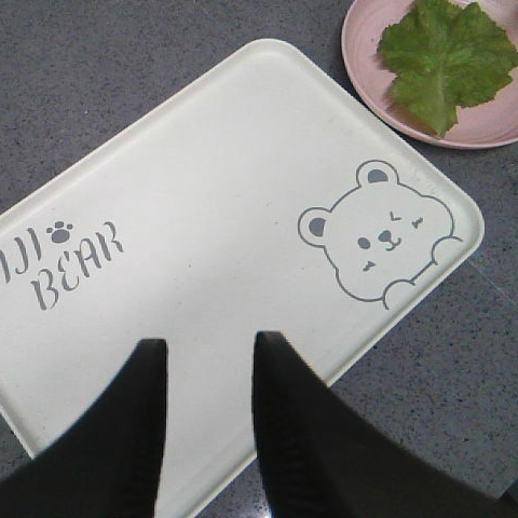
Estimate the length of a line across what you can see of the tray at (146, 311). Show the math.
Actual size ≈ 38.1 cm
Edge pixels: (17, 434), (362, 107)
Apparent size = √((362 - 17)² + (434 - 107)²) = 475 px
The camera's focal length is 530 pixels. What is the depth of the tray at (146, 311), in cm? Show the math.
Depth = focal length × actual size / apparent size = 530 × 38.1 / 475 = 42.5 cm
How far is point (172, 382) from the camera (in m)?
0.393
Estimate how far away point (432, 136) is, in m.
0.465
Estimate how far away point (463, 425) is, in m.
0.382
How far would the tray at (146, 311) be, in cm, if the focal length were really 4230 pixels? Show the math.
Depth = focal length × actual size / apparent size = 4230 × 38.1 / 475 = 339.3 cm
